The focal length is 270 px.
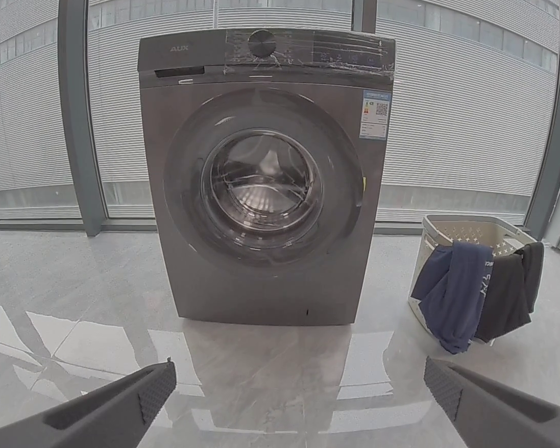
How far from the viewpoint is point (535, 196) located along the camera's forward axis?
4.644 feet

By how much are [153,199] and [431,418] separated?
0.920 m

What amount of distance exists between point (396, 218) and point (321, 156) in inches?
43.67

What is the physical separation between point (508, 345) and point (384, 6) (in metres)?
1.592

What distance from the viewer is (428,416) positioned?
1.710ft

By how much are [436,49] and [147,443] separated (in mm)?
1943

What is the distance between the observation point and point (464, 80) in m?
1.180

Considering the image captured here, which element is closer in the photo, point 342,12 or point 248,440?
point 248,440

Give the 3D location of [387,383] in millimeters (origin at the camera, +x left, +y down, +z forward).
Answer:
(-292, 441, 627)

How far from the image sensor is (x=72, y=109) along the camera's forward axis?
113.6cm

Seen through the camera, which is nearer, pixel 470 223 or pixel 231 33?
pixel 231 33

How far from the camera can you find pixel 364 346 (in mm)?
756

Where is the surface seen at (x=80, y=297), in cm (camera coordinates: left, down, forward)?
(81.7, 29.3, 91.8)

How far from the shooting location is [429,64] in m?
1.160

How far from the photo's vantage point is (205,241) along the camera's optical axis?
0.709 meters

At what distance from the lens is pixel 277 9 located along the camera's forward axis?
1.054 m

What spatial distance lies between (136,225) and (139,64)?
3.779ft

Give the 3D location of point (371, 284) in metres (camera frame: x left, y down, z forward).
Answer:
(-0.380, 0.252, 1.056)

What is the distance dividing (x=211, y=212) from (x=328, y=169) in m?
0.315

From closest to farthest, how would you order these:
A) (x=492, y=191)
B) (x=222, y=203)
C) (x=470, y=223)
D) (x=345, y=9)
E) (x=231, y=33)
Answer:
(x=231, y=33)
(x=222, y=203)
(x=470, y=223)
(x=345, y=9)
(x=492, y=191)

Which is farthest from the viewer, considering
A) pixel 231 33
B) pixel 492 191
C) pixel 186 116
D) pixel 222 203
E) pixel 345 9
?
pixel 492 191

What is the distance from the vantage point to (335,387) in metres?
0.630

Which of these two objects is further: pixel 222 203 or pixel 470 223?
pixel 470 223
